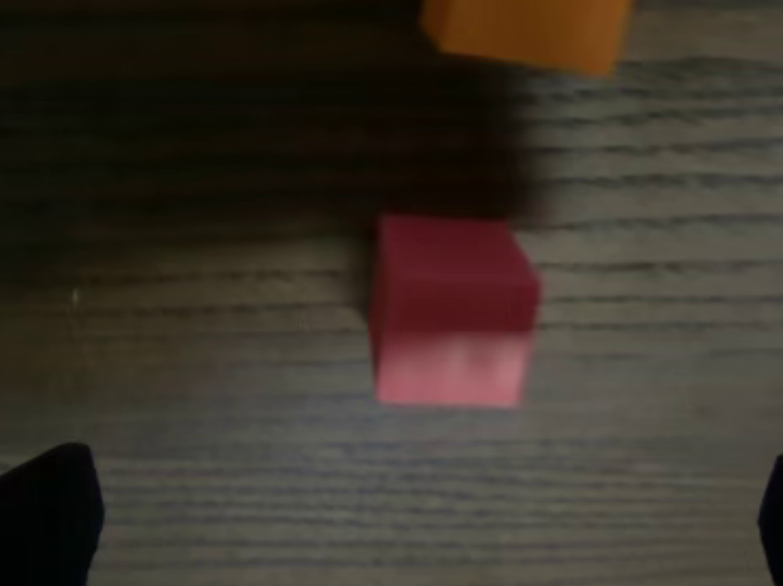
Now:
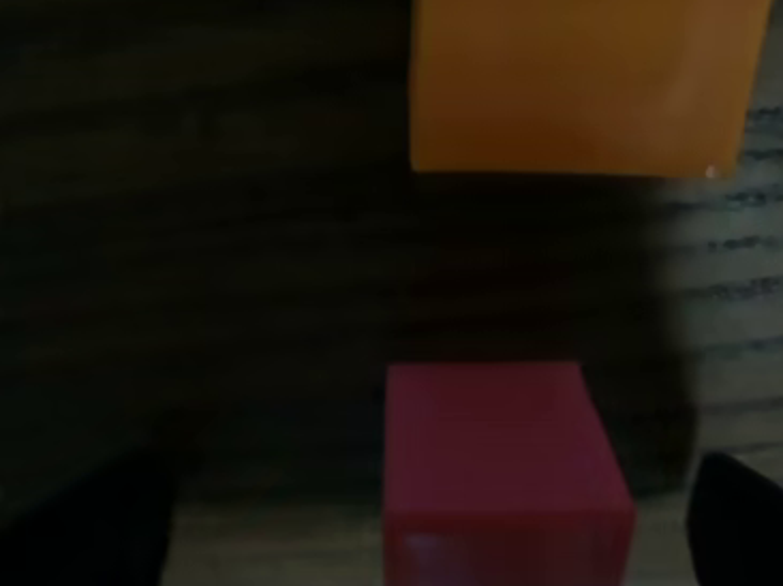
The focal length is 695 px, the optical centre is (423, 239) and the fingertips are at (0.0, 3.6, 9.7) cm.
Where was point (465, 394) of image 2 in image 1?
[432, 229]
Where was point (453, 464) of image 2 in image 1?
[431, 258]
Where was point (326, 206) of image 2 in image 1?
[353, 93]
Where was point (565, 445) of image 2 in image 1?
[497, 256]
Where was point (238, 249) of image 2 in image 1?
[290, 119]
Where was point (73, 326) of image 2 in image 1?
[166, 165]
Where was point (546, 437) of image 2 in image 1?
[485, 251]
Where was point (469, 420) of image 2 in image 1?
[437, 241]
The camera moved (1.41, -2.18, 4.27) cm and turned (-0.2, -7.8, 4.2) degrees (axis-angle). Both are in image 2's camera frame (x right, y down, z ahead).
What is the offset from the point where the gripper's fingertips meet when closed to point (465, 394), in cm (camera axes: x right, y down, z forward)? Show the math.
In image 1: (432, 229)
Lens distortion: small
With the camera's turn undone = (432, 229) rotated by (0.2, 7.8, -4.2) degrees = (526, 222)
Parallax in y = 222 − 394 = -172 px
Pixels from centre = 222 − 239 = -17 px
Depth = (focal length × move down − pixels from centre × move ahead) / parallax = (695 × (-2.18) − (-17) × 4.27) / (-172) = (-1515.1 − (-72.59)) / (-172) = -1442.51 / (-172) = 8.4 cm
Right of the camera = (x − centre x) × depth / focal length = (465 − 423) × 8.4 / 695 = 0.5 cm
Down from the camera = (y − centre y) × depth / focal length = (394 − 239) × 8.4 / 695 = 1.9 cm
From the fingertips = (right, down, depth) − fingertips = (0.5, 1.9, 8.4) − (0.0, 3.6, 9.7) = (0.5, -1.7, -1.3) cm
Between the fingers? no
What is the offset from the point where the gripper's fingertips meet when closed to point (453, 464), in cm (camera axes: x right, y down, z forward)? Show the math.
In image 1: (431, 258)
Lens distortion: small
With the camera's turn undone = (431, 258) rotated by (0.2, 7.8, -4.2) degrees = (528, 252)
Parallax in y = 252 − 464 = -212 px
Pixels from centre = 252 − 239 = 13 px
Depth = (focal length × move down − pixels from centre × move ahead) / parallax = (695 × (-2.18) − 13 × 4.27) / (-212) = (-1515.1 − 55.51) / (-212) = -1570.61 / (-212) = 7.4 cm
Right of the camera = (x − centre x) × depth / focal length = (453 − 423) × 7.4 / 695 = 0.3 cm
Down from the camera = (y − centre y) × depth / focal length = (464 − 239) × 7.4 / 695 = 2.4 cm
From the fingertips = (right, down, depth) − fingertips = (0.3, 2.4, 7.4) − (0.0, 3.6, 9.7) = (0.3, -1.2, -2.3) cm
Between the fingers? no
